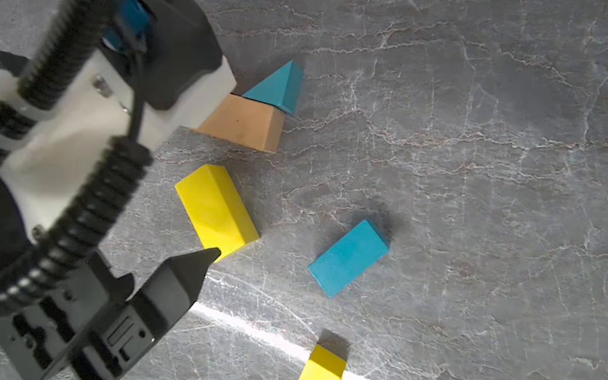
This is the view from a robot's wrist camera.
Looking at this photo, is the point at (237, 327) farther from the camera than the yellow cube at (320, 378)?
yes
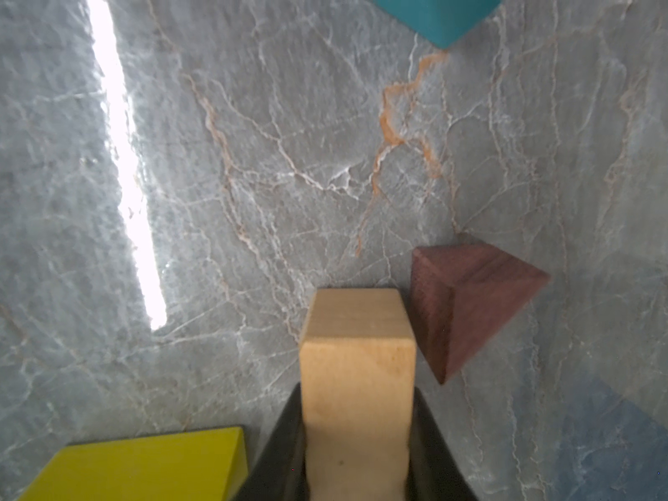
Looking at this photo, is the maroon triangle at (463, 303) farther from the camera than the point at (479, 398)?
no
